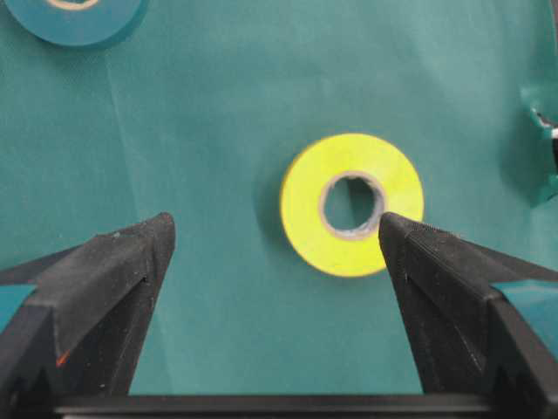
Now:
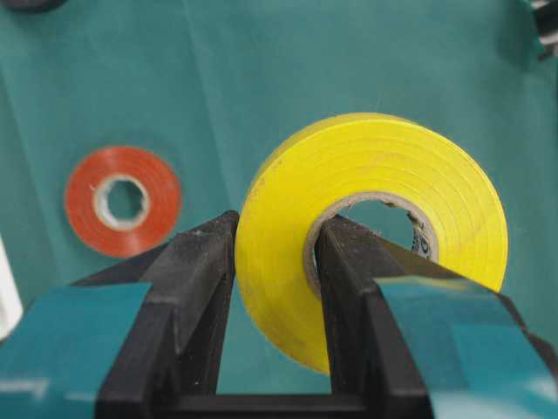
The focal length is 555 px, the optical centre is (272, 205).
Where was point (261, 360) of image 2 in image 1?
out of view
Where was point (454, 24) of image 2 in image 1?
[453, 145]
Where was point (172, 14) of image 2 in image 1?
[98, 112]
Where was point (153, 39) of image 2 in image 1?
[71, 143]
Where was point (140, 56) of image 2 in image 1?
[54, 163]
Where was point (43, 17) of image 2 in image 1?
out of view
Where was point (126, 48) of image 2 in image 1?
[36, 152]
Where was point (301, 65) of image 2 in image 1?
[261, 186]
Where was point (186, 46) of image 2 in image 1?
[115, 154]
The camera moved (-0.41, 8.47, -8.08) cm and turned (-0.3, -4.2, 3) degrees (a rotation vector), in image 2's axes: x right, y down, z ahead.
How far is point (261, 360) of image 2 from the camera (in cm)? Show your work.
Same point in image 1: out of view, so can't triangulate
Estimated depth ≈ 40.4 cm
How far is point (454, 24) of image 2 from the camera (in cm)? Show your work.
Same point in image 1: (453, 145)
Lens distortion: small
Without the rotation = (453, 145) rotated by (0.3, 4.2, -3) degrees = (496, 130)
Disparity in y = 130 - 24 = 106 px
Pixels from centre = 130 - 205 = -75 px
Depth = (focal length * move down - pixels from centre * move ahead) / disparity = (555 * 8.47 - (-75) * (-8.08)) / 106 = (4700.85 - 606) / 106 = 4094.85 / 106 = 38.6 cm
